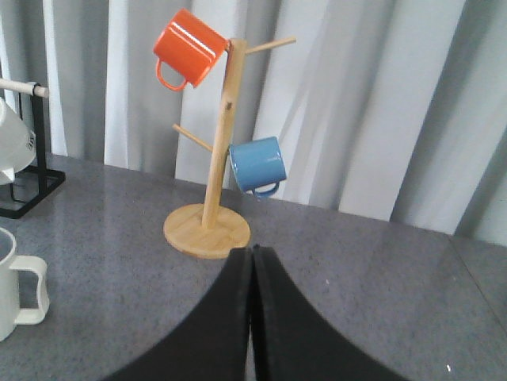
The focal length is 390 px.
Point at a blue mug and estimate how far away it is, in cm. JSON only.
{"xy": [257, 165], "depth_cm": 51.8}
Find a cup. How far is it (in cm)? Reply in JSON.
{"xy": [12, 282], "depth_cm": 36.2}
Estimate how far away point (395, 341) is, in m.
0.46
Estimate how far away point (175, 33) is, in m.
0.45
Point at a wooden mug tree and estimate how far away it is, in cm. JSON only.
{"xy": [214, 159], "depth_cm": 53.4}
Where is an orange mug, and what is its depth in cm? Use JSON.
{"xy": [186, 49], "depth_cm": 45.3}
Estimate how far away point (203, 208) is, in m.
0.62
